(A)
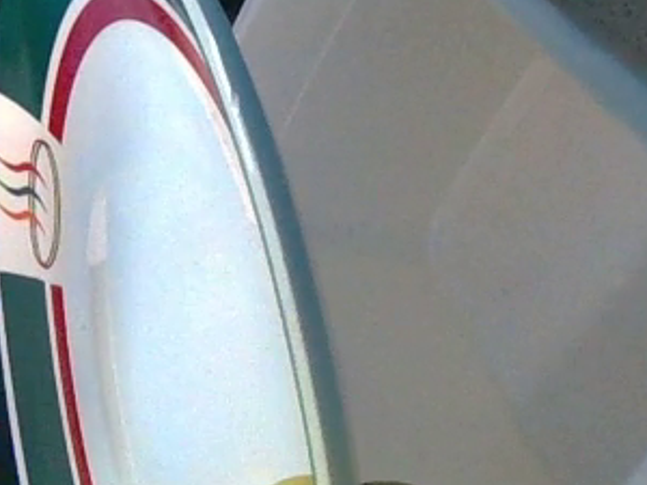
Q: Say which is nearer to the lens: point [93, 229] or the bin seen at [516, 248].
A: point [93, 229]
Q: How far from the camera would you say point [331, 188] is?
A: 19.4 inches
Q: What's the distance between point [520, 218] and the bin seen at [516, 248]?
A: 0.7 inches
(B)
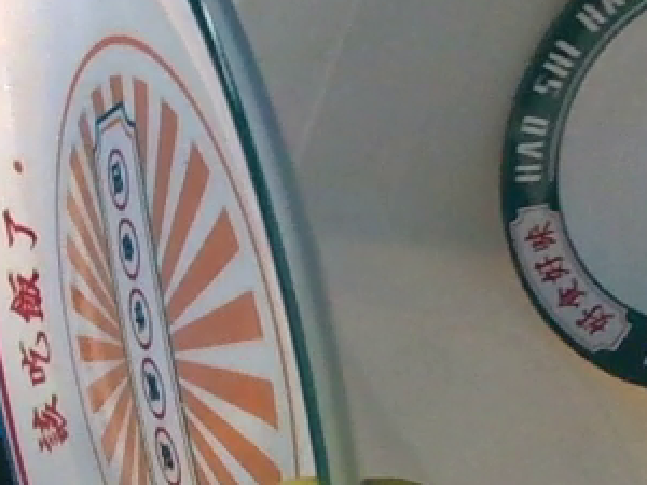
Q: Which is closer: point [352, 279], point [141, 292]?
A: point [141, 292]
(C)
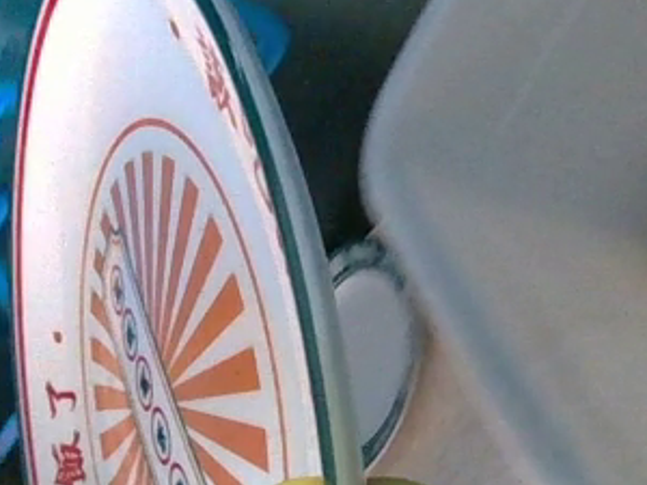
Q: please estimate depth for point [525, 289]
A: 11.3 inches
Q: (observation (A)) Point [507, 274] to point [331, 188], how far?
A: 4.4 inches
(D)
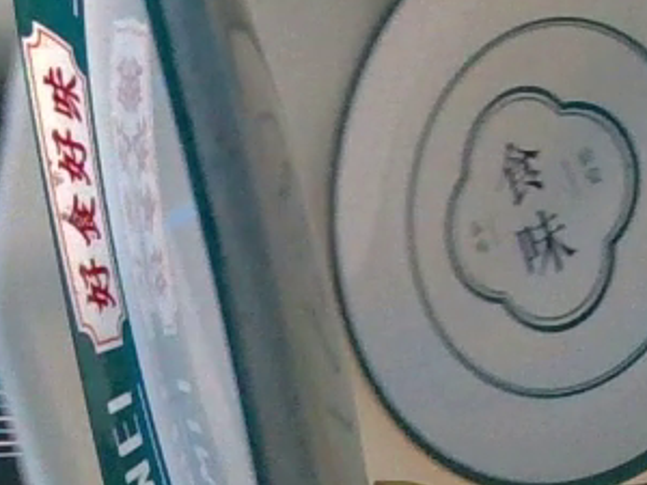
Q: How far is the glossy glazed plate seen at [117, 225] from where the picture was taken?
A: 7.3 inches
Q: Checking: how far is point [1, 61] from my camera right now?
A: 17.8 inches
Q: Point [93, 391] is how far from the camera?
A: 8.1 inches
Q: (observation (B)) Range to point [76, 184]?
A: 6.8 inches
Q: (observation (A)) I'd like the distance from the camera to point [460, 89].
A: 18.3 inches
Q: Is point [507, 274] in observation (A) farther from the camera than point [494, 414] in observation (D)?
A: yes
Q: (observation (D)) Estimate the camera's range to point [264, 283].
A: 2.4 inches
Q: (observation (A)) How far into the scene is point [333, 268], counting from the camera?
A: 19.9 inches
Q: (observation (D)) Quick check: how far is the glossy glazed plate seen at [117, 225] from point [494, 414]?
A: 5.6 inches
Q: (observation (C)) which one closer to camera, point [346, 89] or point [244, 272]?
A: point [244, 272]
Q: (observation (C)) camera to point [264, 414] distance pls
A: 5.2 inches
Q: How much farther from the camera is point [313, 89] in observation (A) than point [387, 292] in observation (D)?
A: 5.3 inches
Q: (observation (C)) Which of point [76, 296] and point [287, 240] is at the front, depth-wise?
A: point [287, 240]
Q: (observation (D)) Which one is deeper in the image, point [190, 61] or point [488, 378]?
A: point [488, 378]
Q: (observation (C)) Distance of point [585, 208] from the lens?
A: 14.0 inches
